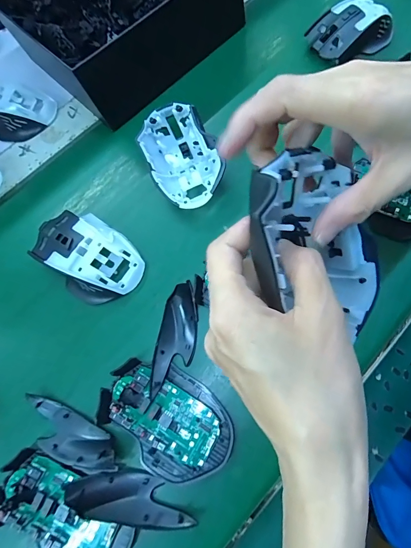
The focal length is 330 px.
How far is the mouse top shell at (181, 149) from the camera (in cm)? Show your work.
Edge pixels: (160, 108), (204, 205)
True size ≈ 11.3 cm
Size in pixels = sqrt((204 - 160)^2 + (205 - 108)^2) = 107 px
Depth = focal length * true size / size in pixels = 330 * 11.3 / 107 = 34.9 cm
